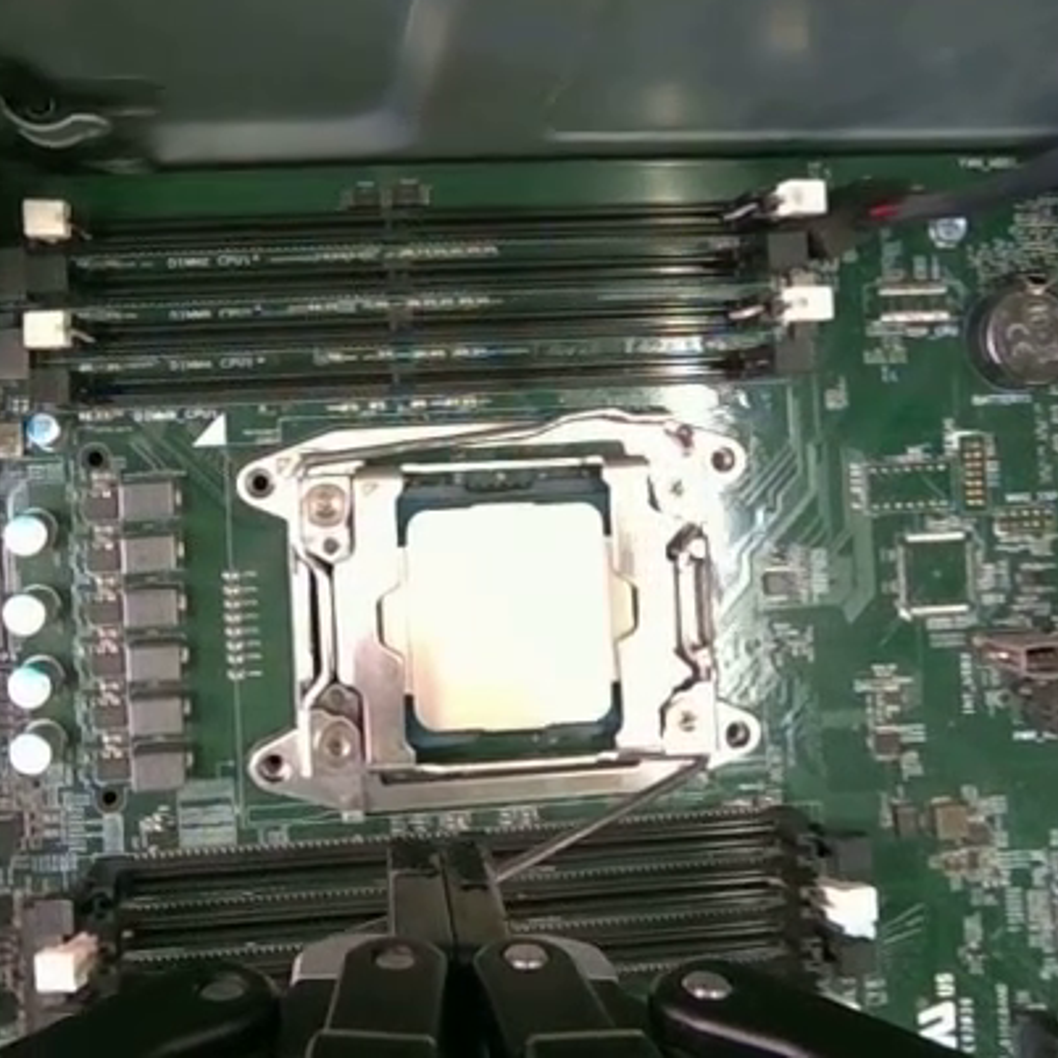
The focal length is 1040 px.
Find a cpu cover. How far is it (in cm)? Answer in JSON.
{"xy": [377, 630], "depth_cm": 20.1}
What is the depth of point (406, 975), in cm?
10.5
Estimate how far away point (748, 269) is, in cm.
20.8
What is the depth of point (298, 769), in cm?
20.4
